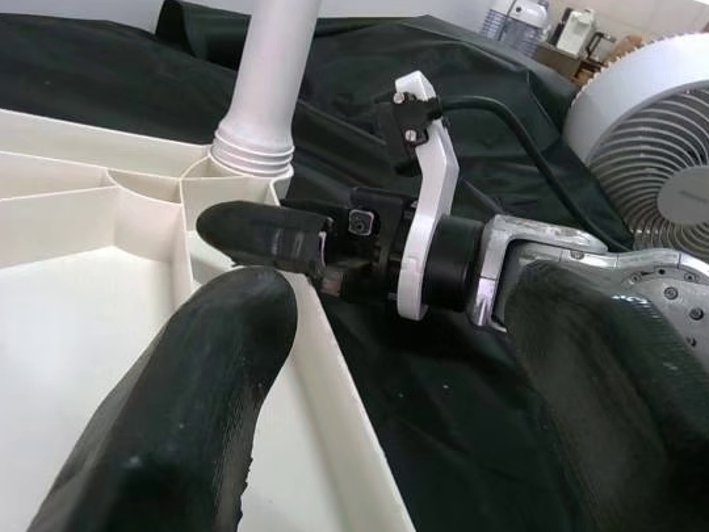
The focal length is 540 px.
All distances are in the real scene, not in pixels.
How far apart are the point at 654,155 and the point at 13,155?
0.67 meters

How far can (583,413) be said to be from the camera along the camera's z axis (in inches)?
2.83

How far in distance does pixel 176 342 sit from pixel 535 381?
5.9cm

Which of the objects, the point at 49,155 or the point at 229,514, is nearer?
the point at 229,514

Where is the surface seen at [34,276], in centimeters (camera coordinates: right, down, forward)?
(-14.0, 0.5, 23.1)

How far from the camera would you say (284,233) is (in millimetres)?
245

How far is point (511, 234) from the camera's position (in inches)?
9.65

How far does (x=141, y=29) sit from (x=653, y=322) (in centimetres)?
71.5

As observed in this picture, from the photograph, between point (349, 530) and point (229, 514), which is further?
point (349, 530)

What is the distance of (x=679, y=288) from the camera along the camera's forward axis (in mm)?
221

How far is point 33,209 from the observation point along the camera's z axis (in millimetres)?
227

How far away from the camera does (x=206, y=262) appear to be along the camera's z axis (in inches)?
11.03

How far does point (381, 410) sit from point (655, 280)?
132 mm

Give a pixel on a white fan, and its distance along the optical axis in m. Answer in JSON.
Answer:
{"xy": [678, 116], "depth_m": 0.612}

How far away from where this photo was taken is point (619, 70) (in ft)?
2.18

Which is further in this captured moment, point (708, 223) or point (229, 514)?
point (708, 223)

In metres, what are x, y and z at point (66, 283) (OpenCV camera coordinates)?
(-0.128, 0.008, 0.234)

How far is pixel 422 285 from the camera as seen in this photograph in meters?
0.25
